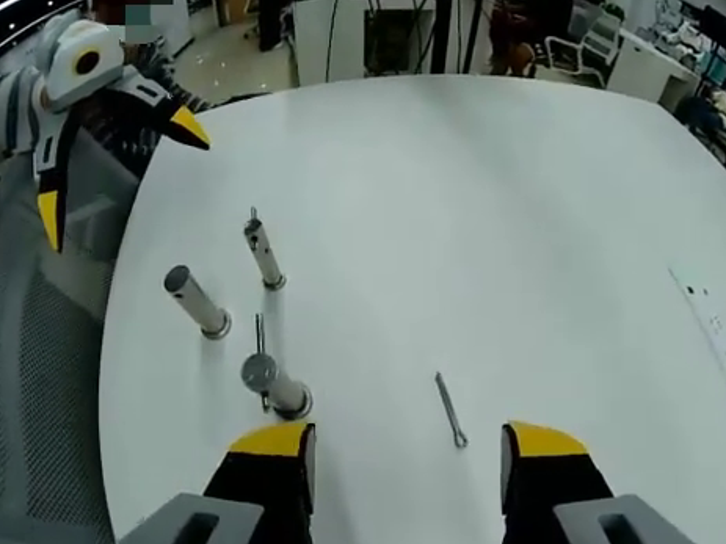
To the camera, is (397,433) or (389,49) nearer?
(397,433)

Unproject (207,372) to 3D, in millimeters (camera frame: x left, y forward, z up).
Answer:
(113, 212, -70)

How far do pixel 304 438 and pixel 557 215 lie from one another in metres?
0.311

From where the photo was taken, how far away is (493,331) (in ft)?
0.733

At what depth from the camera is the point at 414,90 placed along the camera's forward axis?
0.446 metres

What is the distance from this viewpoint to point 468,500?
15.8 cm

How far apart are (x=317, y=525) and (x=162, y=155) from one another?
0.457 meters

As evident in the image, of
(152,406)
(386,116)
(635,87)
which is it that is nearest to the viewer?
(152,406)

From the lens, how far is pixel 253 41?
124.19 inches

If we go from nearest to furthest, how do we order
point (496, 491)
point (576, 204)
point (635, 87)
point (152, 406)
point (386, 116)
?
1. point (496, 491)
2. point (152, 406)
3. point (576, 204)
4. point (386, 116)
5. point (635, 87)

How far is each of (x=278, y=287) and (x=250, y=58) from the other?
11.422 feet

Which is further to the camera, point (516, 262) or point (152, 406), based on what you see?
point (516, 262)

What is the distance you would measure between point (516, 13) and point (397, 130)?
190.9 centimetres

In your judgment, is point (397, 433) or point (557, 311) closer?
point (397, 433)

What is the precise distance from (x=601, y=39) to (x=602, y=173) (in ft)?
10.439

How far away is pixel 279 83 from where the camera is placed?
222.9 cm

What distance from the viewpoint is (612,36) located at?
1.811 metres

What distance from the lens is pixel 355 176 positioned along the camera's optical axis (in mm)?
324

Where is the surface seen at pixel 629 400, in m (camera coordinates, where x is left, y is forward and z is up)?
(-0.203, 0.180, -0.099)

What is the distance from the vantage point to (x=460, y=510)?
0.509ft

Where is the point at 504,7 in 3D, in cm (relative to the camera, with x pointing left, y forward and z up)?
(-80.6, 140.0, 163.0)

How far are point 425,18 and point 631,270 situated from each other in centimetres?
204.0

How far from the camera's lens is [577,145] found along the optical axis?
1.226 feet
